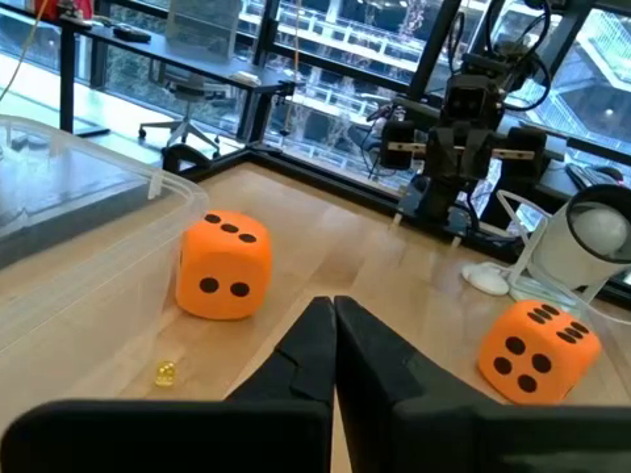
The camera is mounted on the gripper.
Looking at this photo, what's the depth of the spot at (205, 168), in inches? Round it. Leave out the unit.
26

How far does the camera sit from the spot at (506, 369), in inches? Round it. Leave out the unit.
17

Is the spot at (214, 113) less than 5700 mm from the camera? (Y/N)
Y

